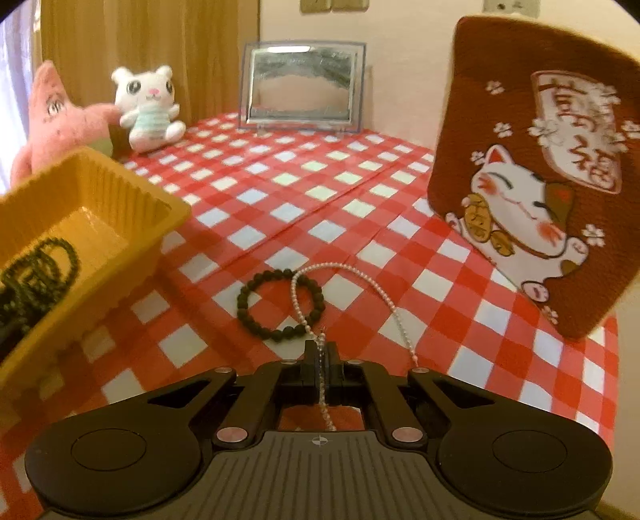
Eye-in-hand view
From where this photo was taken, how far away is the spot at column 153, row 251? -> 21.2 centimeters
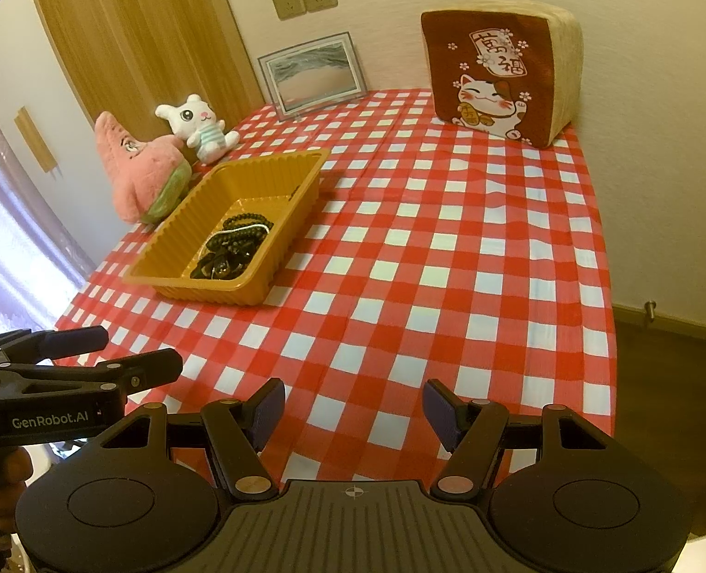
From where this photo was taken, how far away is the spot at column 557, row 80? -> 37.1 centimeters
